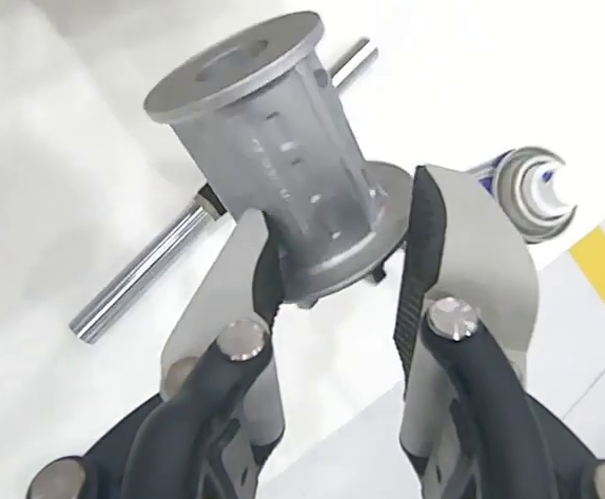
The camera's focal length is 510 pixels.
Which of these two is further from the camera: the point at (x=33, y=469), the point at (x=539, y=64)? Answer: the point at (x=539, y=64)
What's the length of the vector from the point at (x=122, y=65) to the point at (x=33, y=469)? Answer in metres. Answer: about 0.207 m
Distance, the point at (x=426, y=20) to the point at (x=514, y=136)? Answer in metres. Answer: about 0.096 m
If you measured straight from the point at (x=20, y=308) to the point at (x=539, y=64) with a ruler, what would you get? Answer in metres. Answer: about 0.339 m
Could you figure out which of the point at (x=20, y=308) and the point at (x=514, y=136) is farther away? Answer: the point at (x=514, y=136)
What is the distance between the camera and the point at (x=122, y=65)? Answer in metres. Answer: about 0.280 m
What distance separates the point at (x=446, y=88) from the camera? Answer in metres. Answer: about 0.309 m
